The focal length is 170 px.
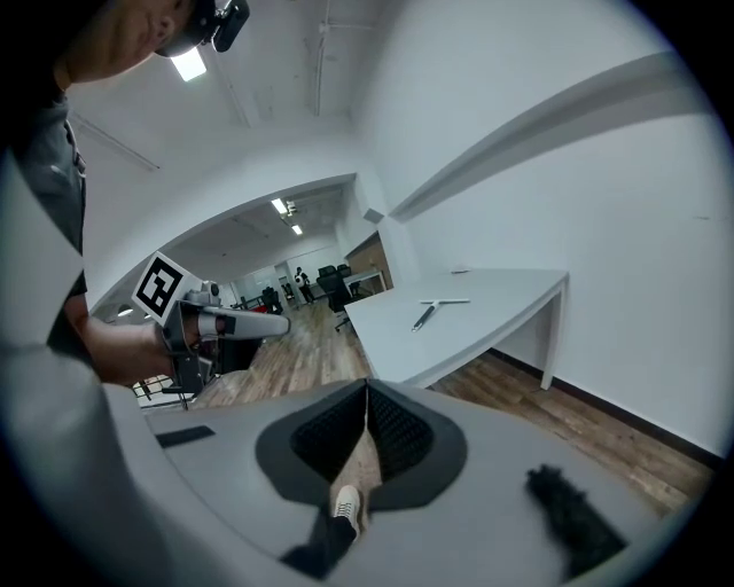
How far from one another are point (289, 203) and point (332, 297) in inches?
100.18

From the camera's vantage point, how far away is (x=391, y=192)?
5.509 feet

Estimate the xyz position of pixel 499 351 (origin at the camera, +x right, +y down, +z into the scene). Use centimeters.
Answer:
(104.6, 45.8, 117.3)

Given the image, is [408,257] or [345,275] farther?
[345,275]

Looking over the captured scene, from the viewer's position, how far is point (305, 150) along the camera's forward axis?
1.730 meters

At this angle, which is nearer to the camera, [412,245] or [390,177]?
[390,177]

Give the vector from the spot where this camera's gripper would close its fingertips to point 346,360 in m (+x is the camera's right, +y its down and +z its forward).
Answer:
(-0.266, 0.729, 1.864)

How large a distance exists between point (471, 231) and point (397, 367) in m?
1.152

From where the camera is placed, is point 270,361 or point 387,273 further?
point 387,273

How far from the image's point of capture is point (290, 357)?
2.443m

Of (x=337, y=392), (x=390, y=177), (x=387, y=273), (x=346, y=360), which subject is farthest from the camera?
(x=387, y=273)

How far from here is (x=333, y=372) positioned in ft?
5.899

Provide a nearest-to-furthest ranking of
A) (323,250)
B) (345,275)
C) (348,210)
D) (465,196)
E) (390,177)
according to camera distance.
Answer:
(465,196) → (390,177) → (348,210) → (345,275) → (323,250)

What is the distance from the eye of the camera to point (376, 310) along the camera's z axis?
0.975 metres

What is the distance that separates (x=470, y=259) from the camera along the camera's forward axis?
122.3 cm

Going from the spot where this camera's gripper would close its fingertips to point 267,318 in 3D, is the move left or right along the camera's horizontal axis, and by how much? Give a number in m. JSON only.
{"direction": "left", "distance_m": 0.118}

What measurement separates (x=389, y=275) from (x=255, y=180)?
2539mm

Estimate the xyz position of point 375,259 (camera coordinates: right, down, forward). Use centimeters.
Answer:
(11.7, -72.5, 351.9)

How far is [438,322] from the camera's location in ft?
1.986

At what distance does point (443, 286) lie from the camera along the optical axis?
103.5 centimetres

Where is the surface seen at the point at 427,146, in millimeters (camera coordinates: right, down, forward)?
(402, -1044, 962)

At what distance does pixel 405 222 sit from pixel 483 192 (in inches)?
44.70

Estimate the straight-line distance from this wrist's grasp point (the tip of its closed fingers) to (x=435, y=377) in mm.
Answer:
382

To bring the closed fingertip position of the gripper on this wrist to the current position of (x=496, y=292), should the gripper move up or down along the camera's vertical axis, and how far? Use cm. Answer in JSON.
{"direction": "up", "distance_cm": 6.1}

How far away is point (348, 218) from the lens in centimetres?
406.2

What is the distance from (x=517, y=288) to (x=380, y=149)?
6.086 ft

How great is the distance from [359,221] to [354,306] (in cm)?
258.9
